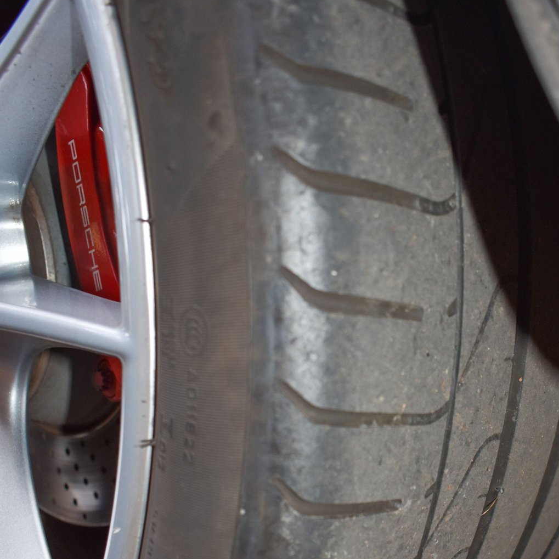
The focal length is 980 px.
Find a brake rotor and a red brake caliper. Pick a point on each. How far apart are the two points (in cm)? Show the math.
Brake rotor: pixel (75, 471), depth ≈ 64.0 cm
Red brake caliper: pixel (89, 205), depth ≈ 54.7 cm
Gap in the image plane ≈ 15.7 cm
Depth gap = 64.0 − 54.7 = 9.3 cm
Straight-line distance = √(gap in the image plane² + depth gap²) = √(15.7² + 9.3²) = 18.2 cm
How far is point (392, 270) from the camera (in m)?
0.403
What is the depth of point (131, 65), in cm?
41.3
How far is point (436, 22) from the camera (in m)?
0.422
